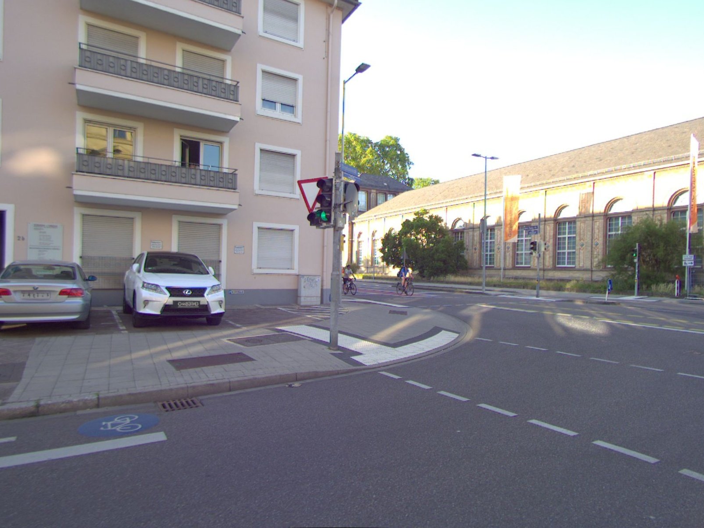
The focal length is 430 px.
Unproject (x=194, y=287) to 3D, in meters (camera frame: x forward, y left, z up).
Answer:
(9.27, 3.41, -0.49)

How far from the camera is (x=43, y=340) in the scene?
7344 millimetres

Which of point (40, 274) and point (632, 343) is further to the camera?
point (632, 343)

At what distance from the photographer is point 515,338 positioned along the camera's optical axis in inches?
396

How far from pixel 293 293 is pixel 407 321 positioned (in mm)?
5308

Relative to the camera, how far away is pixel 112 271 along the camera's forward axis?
1282cm

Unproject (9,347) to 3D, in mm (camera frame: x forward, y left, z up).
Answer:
(6765, 5469, -1282)

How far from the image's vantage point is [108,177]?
11.6m

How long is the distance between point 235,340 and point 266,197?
7.97m

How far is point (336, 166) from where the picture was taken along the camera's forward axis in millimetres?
8455

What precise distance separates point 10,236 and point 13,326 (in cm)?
412

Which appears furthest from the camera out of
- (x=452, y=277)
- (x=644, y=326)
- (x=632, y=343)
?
(x=452, y=277)

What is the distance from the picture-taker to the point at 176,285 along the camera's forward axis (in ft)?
29.8

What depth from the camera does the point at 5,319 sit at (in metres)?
7.62

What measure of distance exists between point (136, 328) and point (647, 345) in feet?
35.3

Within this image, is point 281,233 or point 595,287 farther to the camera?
point 595,287

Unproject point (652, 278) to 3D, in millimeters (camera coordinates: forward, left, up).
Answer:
(30794, -20913, -988)

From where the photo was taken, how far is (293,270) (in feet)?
52.0

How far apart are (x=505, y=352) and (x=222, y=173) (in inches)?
376

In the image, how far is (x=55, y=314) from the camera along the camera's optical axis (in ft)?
26.1

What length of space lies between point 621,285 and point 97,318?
33.5 m

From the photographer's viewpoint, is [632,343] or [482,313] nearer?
[632,343]

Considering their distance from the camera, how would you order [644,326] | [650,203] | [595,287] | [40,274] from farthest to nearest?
[650,203]
[595,287]
[644,326]
[40,274]
